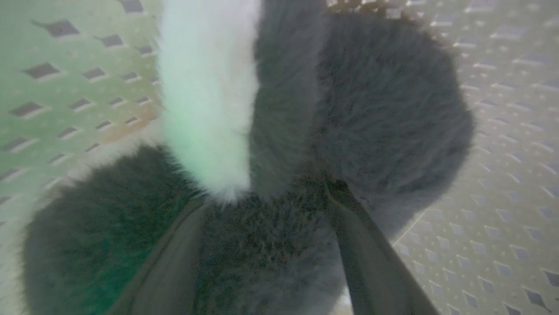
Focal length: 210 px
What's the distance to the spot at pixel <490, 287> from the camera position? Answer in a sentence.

From where the picture was taken, the spot at pixel <490, 287> is about 10.5 cm away.

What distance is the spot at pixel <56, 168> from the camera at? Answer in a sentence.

The spot at pixel <56, 168> has a depth from the camera of 9.2 cm.

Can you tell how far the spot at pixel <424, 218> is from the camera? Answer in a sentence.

In camera coordinates, the spot at pixel <424, 218> has a depth of 15.4 cm.

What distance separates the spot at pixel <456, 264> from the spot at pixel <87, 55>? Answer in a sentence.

Measured in 3D, the distance from the spot at pixel <456, 264> to the spot at pixel <87, 55> is 20.7 cm.

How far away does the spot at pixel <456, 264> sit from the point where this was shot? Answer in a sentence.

The spot at pixel <456, 264> lies at roughly 12.5 cm from the camera.

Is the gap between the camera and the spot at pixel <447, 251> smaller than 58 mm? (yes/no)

No

